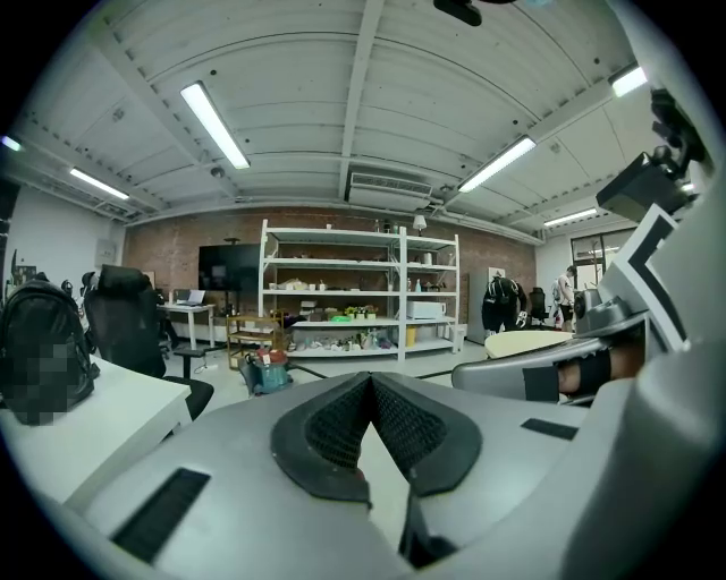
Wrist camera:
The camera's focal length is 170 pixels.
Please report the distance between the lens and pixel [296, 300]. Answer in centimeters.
Around 271 cm.
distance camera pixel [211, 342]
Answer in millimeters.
Around 2257 mm.
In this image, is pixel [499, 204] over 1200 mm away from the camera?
Yes
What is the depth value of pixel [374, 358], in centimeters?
247 cm, roughly.
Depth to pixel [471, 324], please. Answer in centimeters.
The depth is 330 cm.
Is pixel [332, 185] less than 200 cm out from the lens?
No
